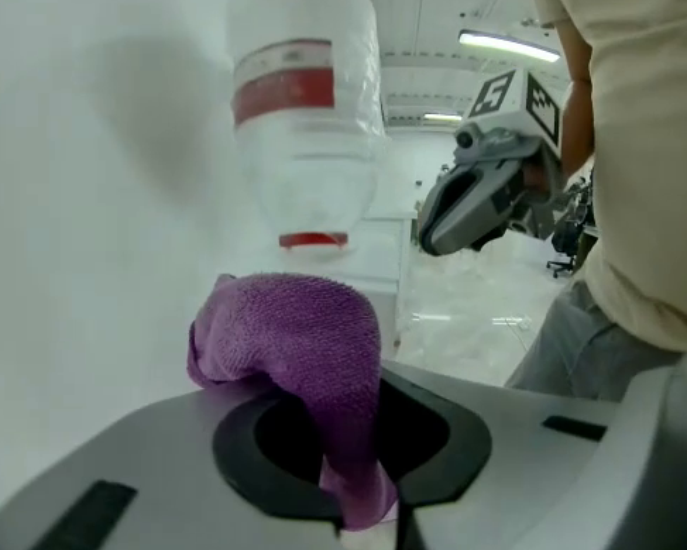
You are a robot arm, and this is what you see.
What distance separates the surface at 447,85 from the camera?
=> 3.0 m.
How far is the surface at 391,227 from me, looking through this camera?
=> 1.4 m.
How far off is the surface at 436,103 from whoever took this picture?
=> 3.7 m.
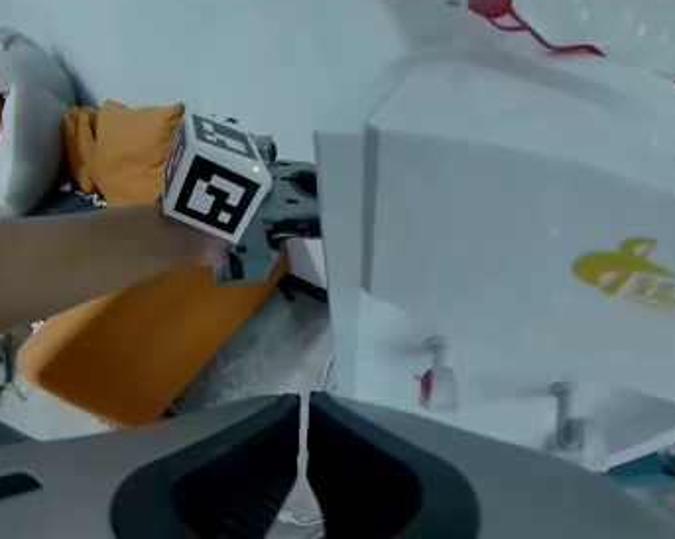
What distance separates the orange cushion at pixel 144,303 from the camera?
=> 0.5 m.
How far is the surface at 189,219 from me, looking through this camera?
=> 0.2 m.
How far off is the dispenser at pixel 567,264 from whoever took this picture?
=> 0.1 m.
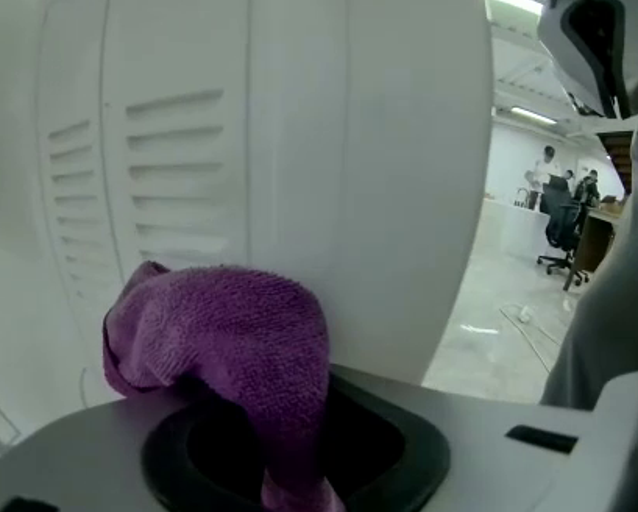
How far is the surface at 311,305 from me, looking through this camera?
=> 0.1 m.
